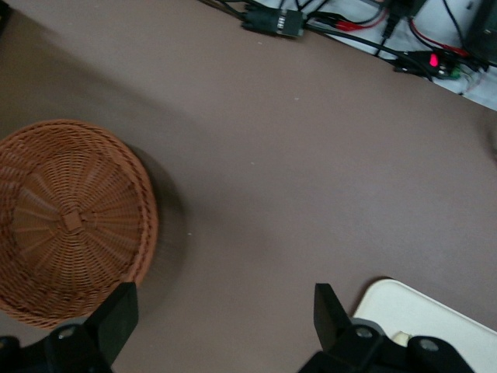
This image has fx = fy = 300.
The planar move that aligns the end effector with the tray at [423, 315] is 25 centimeters to the right and 16 centimeters down.
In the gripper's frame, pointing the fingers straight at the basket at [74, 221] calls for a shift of 25 centimeters to the left and 4 centimeters down.
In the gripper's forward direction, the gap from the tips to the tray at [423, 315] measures 22 centimeters.
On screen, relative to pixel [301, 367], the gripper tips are higher.
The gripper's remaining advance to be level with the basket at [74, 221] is 29 centimeters.
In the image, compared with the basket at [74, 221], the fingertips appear lower.
